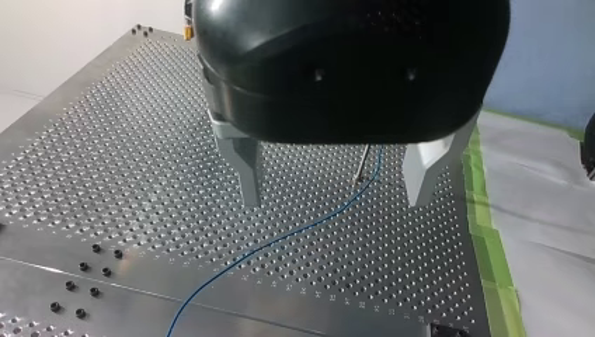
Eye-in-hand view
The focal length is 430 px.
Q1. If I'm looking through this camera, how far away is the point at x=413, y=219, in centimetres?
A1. Roughly 70.3 centimetres

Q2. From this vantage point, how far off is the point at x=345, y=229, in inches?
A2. Roughly 26.0 inches

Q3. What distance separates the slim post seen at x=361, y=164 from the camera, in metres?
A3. Roughly 0.745 metres

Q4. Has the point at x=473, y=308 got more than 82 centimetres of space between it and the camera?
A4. No

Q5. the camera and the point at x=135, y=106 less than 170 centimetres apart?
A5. Yes

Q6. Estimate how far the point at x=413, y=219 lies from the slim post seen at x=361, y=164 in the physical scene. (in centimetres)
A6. Roughly 12.9 centimetres

